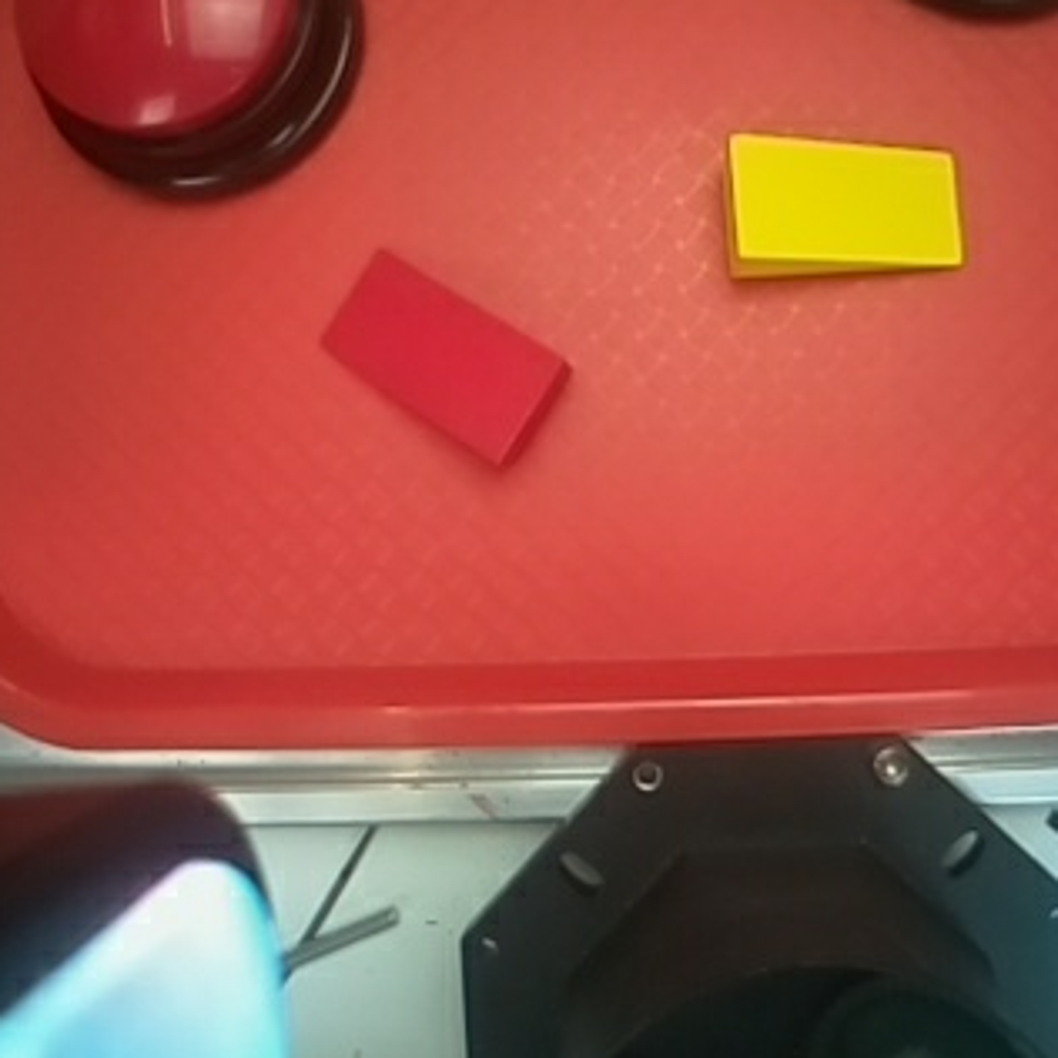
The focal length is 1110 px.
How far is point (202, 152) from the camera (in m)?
0.277
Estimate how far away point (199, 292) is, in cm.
29.0
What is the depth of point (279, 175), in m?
0.292
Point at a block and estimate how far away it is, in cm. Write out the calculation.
Location: (430, 349)
Opposite edges: (346, 298), (539, 418)
Apparent size = √((539 − 346)² + (418 − 298)²) = 227 px
Actual size ≈ 6.0 cm
Distance = focal length × actual size ÷ apparent size = 1110 × 6.0 ÷ 227 = 29.3 cm
